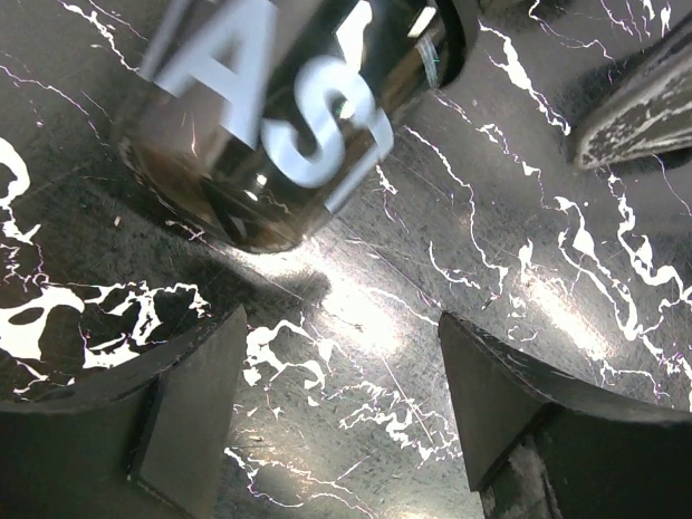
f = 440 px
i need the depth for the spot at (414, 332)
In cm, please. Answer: 21.4 centimeters
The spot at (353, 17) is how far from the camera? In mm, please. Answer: 111 millimeters
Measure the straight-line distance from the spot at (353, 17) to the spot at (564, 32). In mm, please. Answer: 189 millimeters
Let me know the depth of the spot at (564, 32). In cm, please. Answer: 24.2 centimeters
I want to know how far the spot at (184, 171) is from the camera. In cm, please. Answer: 11.2 centimeters
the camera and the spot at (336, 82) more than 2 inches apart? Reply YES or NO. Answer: YES
